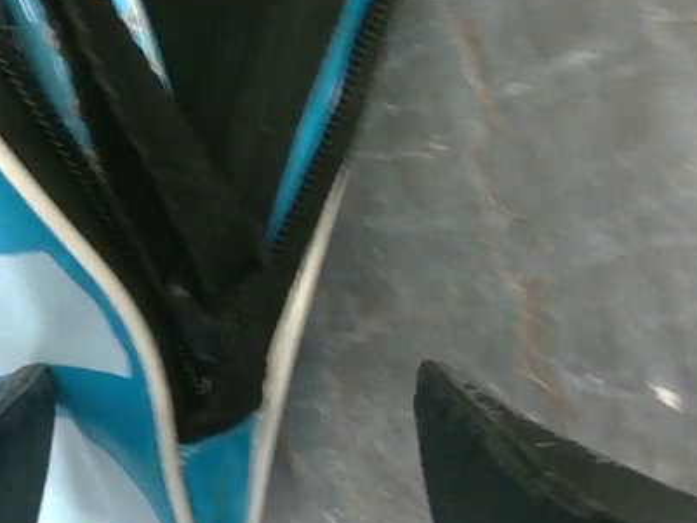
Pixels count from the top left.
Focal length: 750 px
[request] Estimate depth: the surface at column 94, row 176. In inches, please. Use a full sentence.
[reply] Looking through the camera, the surface at column 94, row 176 is about 4.4 inches away.
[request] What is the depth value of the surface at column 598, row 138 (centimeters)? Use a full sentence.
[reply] From the viewpoint of this photo, the surface at column 598, row 138 is 17.6 centimeters away.
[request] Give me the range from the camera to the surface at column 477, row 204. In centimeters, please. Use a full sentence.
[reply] The surface at column 477, row 204 is at a depth of 19.0 centimeters.
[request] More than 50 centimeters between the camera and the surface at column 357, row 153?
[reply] no
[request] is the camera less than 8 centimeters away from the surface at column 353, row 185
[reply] no
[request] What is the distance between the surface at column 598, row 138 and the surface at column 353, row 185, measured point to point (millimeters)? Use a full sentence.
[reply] The segment joining the surface at column 598, row 138 and the surface at column 353, row 185 has a length of 59 millimeters.
